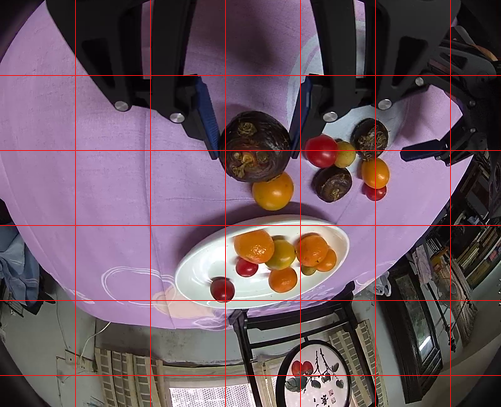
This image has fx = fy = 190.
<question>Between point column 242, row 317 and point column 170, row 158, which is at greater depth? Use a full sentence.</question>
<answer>Between point column 242, row 317 and point column 170, row 158, the object deeper in the scene is point column 242, row 317.</answer>
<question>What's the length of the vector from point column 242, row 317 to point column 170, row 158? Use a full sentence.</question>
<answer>Point column 242, row 317 and point column 170, row 158 are 38.1 cm apart.</answer>
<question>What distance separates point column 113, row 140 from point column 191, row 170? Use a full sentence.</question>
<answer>Taking depth into account, point column 113, row 140 and point column 191, row 170 are 7.5 cm apart.</answer>
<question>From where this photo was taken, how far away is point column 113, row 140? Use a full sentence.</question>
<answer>Point column 113, row 140 appears at a camera distance of 12.0 cm.</answer>
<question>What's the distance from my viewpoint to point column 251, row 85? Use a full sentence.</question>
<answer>The camera is separated from point column 251, row 85 by 12.2 cm.</answer>
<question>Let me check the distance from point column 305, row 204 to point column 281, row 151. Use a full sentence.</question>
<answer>The distance separating point column 305, row 204 and point column 281, row 151 is roughly 12.4 cm.</answer>
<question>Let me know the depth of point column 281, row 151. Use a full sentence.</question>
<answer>Relative to the camera, point column 281, row 151 sits at a depth of 10.6 cm.</answer>
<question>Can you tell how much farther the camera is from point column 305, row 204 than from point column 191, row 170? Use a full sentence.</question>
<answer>Relative to the camera, point column 305, row 204 is deeper than point column 191, row 170 by 5.7 cm.</answer>
